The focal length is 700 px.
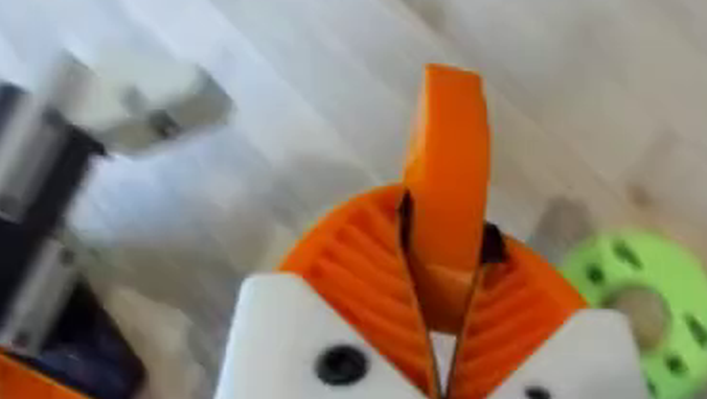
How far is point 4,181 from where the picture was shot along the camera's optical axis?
317 millimetres

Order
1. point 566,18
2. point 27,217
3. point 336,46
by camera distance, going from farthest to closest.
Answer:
point 336,46 → point 566,18 → point 27,217

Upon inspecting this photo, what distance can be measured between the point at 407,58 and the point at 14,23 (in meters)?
0.332

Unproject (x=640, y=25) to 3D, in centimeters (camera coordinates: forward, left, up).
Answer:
(42.5, -18.2, 11.0)

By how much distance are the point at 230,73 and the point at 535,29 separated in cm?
21.7

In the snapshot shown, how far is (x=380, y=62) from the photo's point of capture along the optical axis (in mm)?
477

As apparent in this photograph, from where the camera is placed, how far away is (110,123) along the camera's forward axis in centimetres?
33.6

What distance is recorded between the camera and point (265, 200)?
1.567 feet

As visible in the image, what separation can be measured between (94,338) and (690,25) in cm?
42.6

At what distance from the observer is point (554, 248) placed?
1.325 ft

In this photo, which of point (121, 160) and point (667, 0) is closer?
point (667, 0)

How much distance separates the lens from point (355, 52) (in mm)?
485

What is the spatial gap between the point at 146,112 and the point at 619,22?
0.952ft

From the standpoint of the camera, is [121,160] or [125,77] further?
[121,160]

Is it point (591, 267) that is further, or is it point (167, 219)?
point (167, 219)

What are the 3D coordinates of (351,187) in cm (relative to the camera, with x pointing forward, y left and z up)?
(45.9, 0.0, 0.8)

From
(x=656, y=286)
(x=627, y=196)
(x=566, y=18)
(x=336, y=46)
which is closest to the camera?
(x=656, y=286)

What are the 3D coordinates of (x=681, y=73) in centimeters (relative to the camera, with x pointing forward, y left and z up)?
(40.8, -20.0, 7.7)

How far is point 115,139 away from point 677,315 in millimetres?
295

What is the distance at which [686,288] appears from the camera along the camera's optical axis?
35.6 centimetres

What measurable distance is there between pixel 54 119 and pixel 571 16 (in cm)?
30.8

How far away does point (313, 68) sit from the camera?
493 mm

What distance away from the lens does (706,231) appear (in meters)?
0.378
